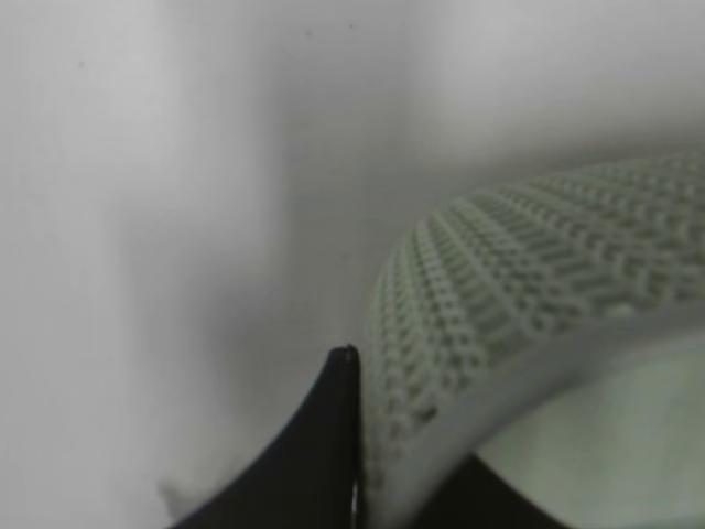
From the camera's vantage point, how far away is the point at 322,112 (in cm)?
16.9

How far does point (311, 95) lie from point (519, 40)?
67 millimetres

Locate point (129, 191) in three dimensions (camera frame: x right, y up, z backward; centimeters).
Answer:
(-6.9, 1.7, -16.9)

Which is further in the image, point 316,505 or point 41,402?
point 41,402

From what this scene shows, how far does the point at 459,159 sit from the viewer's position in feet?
0.60

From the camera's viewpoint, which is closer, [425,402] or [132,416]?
[425,402]

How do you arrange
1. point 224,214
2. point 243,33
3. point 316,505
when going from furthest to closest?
point 224,214
point 243,33
point 316,505

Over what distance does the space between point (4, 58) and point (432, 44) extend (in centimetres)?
12.0

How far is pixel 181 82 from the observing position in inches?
6.23

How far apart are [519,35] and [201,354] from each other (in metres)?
0.15

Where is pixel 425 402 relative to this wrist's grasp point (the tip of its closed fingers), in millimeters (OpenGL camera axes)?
(8, 9, 41)

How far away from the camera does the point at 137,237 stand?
0.575 ft

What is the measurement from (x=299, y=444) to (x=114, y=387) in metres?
0.14

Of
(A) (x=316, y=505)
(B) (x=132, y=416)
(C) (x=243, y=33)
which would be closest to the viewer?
(A) (x=316, y=505)

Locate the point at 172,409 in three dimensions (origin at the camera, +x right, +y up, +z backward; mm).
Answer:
(-68, -62, -206)

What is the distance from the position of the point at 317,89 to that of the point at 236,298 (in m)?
0.08

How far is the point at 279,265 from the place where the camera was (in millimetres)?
188

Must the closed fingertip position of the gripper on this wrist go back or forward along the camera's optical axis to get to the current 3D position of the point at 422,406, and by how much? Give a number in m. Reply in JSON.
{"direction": "back", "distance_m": 0.041}

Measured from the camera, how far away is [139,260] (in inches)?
7.04

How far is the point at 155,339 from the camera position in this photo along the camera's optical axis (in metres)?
0.19

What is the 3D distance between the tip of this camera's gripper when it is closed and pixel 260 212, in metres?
0.08

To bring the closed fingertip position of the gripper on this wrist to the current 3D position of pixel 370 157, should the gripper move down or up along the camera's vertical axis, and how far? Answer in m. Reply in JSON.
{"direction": "up", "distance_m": 0.061}

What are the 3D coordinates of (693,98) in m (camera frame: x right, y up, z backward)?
(0.115, 0.050, -0.184)

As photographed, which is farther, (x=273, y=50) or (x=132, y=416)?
(x=132, y=416)

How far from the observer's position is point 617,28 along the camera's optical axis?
17.1 cm

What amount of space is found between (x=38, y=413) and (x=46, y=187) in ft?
0.28

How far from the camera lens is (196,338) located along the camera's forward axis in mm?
195
